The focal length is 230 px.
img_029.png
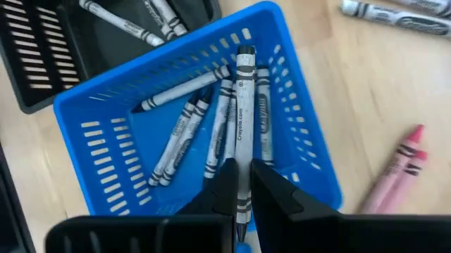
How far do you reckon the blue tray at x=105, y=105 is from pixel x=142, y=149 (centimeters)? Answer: Around 4.7cm
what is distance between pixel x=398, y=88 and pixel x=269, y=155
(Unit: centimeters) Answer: Around 9.7cm
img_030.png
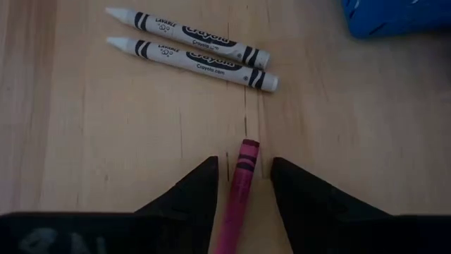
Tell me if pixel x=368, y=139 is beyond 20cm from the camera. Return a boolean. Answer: False
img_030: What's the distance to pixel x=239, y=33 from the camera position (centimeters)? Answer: Around 11.3cm
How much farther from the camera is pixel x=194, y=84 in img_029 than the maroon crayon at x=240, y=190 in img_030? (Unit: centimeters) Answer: 7.9cm
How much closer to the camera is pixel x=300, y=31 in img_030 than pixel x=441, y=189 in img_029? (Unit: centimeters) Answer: 3.7cm
